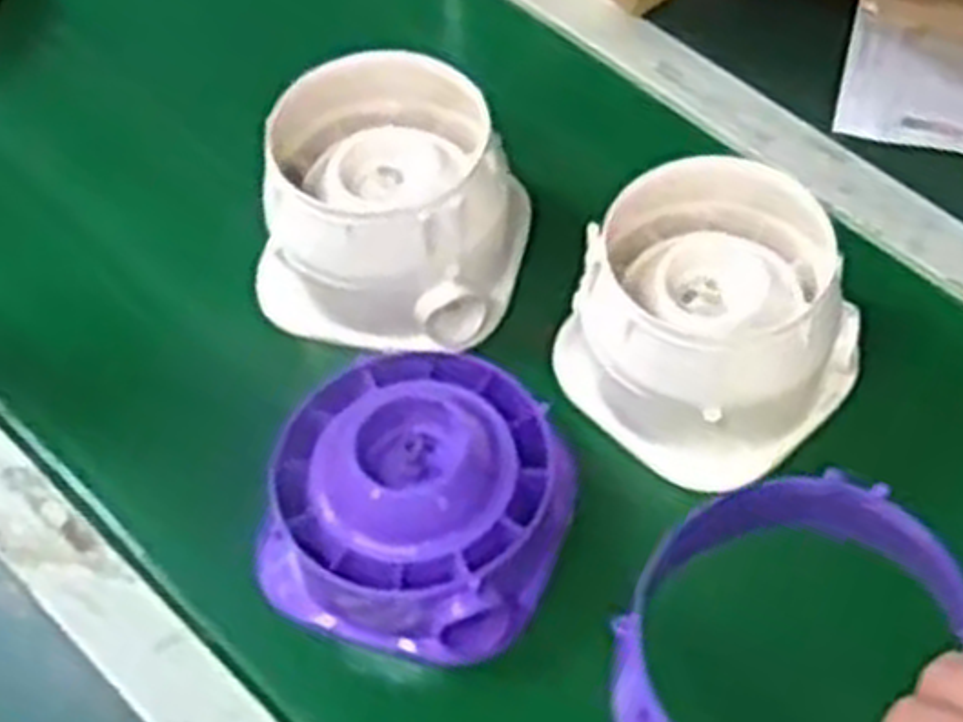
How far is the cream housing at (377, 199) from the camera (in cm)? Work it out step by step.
Edges: (393, 49), (393, 352)
Physical size: about 16.4 cm
Size in pixels = 352 - 49 = 303 px
Focal length: about 1450 px
Distance = focal length * physical size / size in pixels = 1450 * 16.4 / 303 = 78.5 cm
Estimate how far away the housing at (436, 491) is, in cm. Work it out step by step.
Edges: (263, 513), (575, 513)
Physical size: about 14.9 cm
Size in pixels = 575 - 263 = 312 px
Distance = focal length * physical size / size in pixels = 1450 * 14.9 / 312 = 69.2 cm
